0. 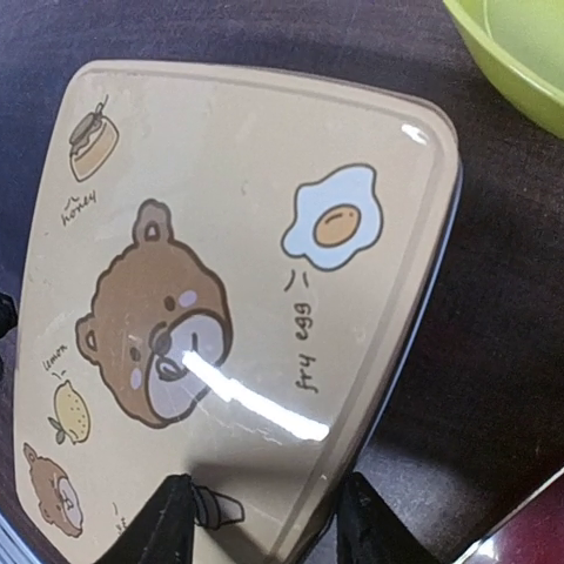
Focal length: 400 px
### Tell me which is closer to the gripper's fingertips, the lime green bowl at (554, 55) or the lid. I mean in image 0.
lid

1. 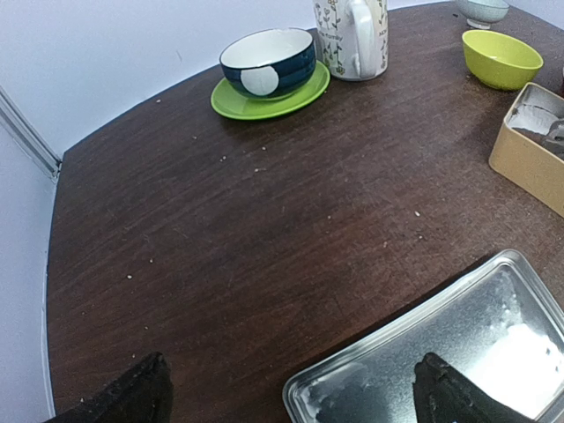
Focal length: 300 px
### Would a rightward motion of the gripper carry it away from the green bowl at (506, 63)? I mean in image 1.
nope

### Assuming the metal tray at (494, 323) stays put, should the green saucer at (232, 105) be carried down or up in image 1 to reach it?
down

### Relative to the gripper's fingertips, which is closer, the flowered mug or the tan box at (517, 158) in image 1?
tan box

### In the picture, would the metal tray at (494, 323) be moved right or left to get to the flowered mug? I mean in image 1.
left

